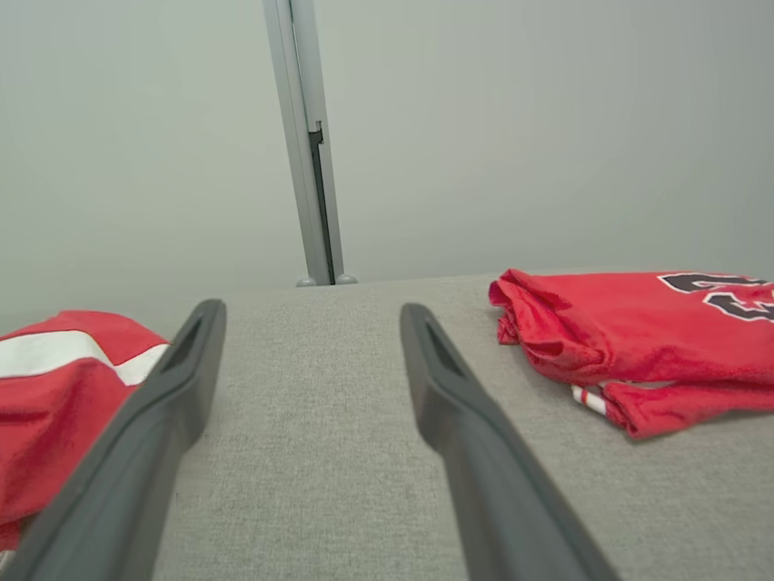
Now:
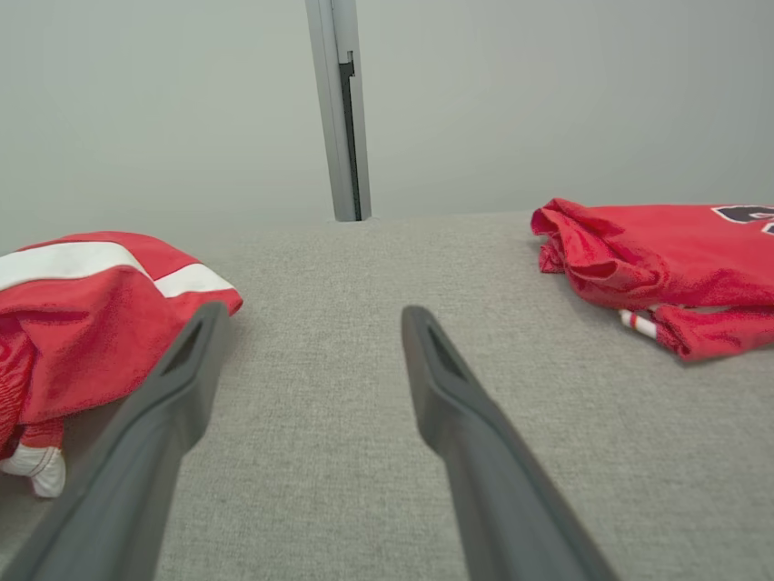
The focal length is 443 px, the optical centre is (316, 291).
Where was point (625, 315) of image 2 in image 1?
[576, 390]
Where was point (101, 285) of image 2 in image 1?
[62, 381]
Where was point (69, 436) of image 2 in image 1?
[27, 534]
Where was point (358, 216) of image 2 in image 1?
[331, 273]
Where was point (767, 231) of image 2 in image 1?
[707, 302]
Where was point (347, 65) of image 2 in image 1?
[316, 134]
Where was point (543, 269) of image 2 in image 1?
[501, 340]
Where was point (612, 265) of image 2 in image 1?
[560, 345]
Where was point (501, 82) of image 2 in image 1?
[461, 149]
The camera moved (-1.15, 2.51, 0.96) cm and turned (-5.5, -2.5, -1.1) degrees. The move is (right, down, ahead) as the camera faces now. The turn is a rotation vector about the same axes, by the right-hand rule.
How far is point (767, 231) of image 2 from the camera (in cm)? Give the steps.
Same point in image 1: (707, 302)
Lens distortion: too large to triangulate
Estimated depth ≈ 28.4 cm
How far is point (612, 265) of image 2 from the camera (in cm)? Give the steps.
Same point in image 1: (560, 345)
Lens distortion: small
With the camera's turn undone = (560, 345) rotated by (5.5, 2.5, 1.1) degrees = (583, 308)
Parallax in y = 308 - 265 = 43 px
Pixels from centre = 308 - 291 = 17 px
Depth = (focal length * move down - pixels from centre * move ahead) / parallax = (443 * 2.51 - 17 * 0.96) / 43 = (1111.93 - 16.32) / 43 = 1095.61 / 43 = 25.5 cm
